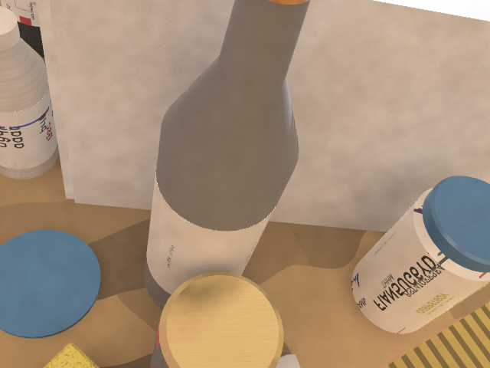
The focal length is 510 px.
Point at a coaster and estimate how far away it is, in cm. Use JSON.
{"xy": [46, 283], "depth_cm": 39.3}
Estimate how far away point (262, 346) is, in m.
0.293
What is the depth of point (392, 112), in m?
0.348
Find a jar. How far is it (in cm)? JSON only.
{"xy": [428, 257], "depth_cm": 34.2}
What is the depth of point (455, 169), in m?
0.405
